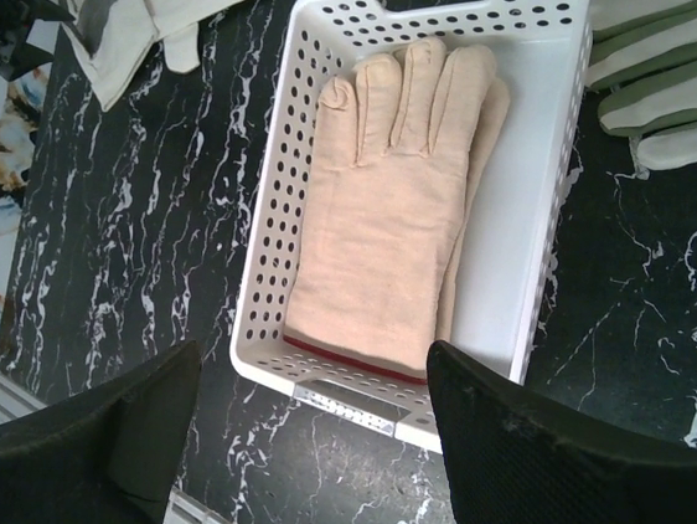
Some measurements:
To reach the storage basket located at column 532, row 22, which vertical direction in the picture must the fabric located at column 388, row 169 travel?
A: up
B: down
A

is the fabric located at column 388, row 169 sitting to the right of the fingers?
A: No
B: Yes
B

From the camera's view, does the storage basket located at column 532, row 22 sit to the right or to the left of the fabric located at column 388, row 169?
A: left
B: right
B

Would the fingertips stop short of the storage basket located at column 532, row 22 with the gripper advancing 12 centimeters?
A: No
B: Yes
B

